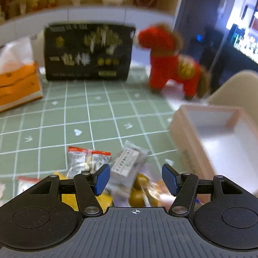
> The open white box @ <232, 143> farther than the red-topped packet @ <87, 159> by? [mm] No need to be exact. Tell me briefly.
Depth difference is 85 mm.
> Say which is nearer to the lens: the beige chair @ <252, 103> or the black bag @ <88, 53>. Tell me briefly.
The nearer one is the black bag.
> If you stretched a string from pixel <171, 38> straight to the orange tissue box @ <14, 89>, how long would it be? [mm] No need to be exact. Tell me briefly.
It's about 389 mm.
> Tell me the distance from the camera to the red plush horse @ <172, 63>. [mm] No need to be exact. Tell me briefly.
Roughly 339 mm.
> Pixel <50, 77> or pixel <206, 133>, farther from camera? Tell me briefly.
That's pixel <50, 77>.
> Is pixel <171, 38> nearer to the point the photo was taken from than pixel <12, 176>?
no
